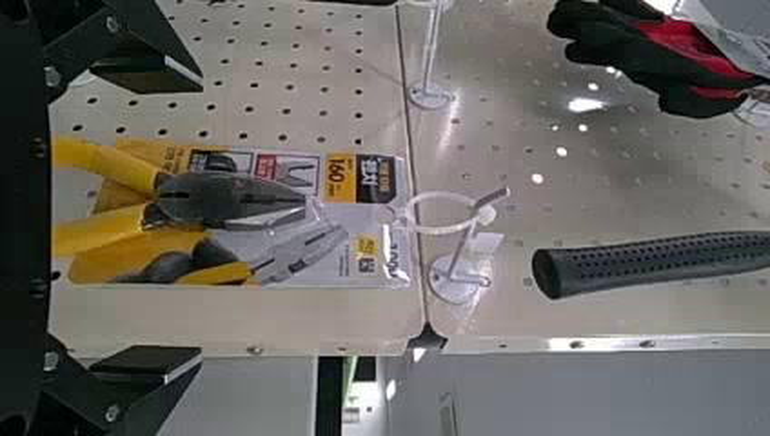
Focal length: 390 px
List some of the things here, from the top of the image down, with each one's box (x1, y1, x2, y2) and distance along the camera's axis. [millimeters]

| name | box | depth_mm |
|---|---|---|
| black and red glove | [548, 0, 768, 118] | 278 |
| yellow handled pliers | [53, 138, 307, 256] | 160 |
| clear plastic hook | [418, 185, 510, 303] | 248 |
| black perforated rubber grip | [532, 231, 770, 300] | 173 |

